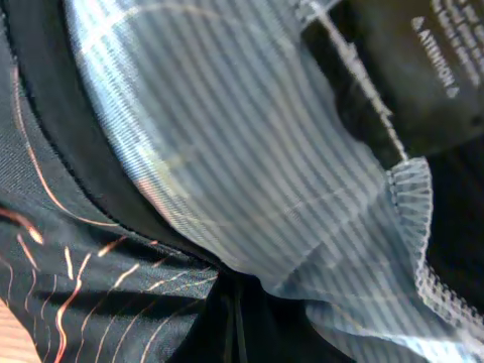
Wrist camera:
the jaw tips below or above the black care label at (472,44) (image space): below
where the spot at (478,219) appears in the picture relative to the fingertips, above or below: above
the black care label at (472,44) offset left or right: right: 4.4 cm
